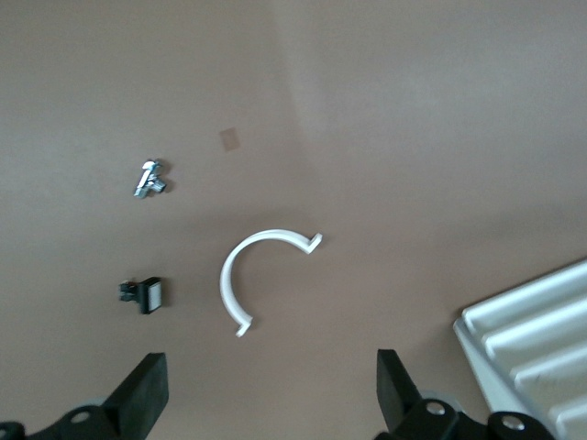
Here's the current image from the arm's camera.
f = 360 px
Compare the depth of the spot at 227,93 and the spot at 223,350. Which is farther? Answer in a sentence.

The farther one is the spot at 223,350.

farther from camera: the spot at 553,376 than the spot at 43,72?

No

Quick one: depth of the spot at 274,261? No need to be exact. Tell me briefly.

Estimated at 54 centimeters.

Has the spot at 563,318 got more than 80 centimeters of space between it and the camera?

No

